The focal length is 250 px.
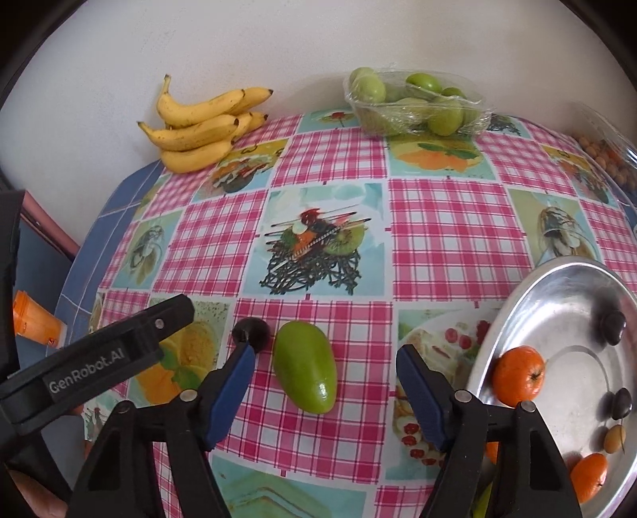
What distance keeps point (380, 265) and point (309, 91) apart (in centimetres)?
32.4

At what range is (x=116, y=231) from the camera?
1.085ft

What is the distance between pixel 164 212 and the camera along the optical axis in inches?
11.43

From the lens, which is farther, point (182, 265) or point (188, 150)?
point (188, 150)

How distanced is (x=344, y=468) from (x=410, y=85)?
0.361 meters

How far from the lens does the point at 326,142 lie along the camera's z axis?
275 millimetres

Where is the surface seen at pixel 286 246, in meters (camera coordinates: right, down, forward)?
(-0.031, -0.030, 0.207)

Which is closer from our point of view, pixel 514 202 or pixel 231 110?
pixel 514 202

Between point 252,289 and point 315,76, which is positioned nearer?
point 252,289

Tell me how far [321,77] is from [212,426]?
425 mm

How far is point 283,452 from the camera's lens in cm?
13.1

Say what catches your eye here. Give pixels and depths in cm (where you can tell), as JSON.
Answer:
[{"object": "dark plum", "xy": [251, 332], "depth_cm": 15.4}, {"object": "steel bowl", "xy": [557, 287]}, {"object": "green mango", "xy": [305, 366], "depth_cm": 12.6}, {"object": "orange cup", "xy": [34, 325]}]

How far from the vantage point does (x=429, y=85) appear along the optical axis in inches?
8.11

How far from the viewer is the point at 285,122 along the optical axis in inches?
13.10

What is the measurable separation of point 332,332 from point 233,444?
11.1 cm

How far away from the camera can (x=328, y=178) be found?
0.762ft

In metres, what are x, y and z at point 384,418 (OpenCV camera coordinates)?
(0.038, 0.084, 0.130)

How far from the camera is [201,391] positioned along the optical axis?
75 mm
